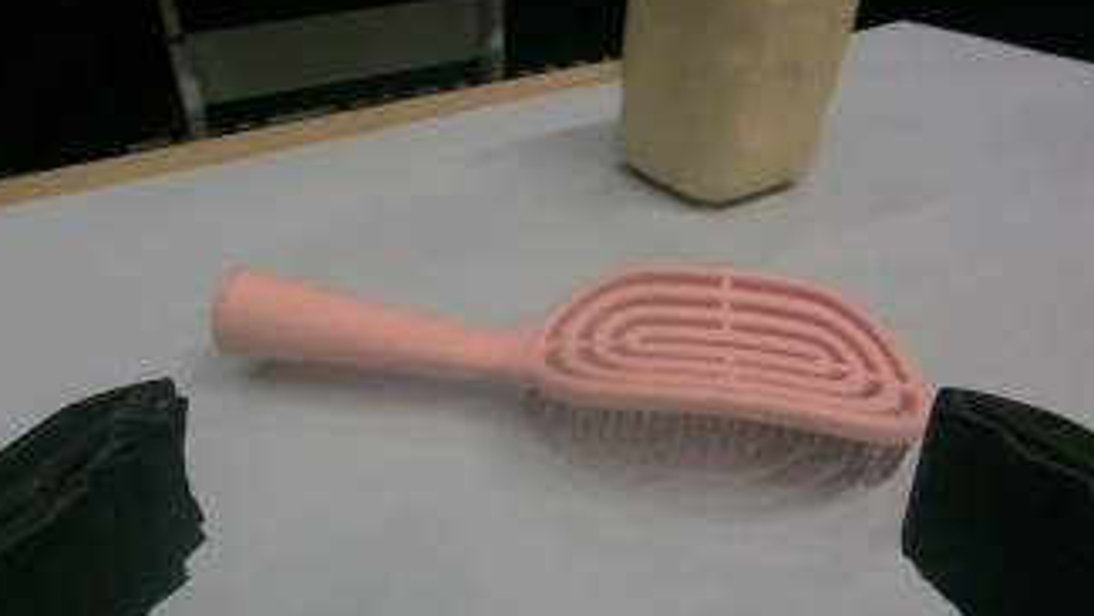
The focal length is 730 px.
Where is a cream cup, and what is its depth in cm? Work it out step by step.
Pixel: (738, 85)
Edge pixels: (624, 92), (833, 92)
Size in the image = 833 − 624 = 209 px
Real size ≈ 9.7 cm
Depth = focal length × real size ÷ size in the image = 730 × 9.7 ÷ 209 = 33.9 cm
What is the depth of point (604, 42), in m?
2.426
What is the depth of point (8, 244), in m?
0.345
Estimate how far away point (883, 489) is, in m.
0.216
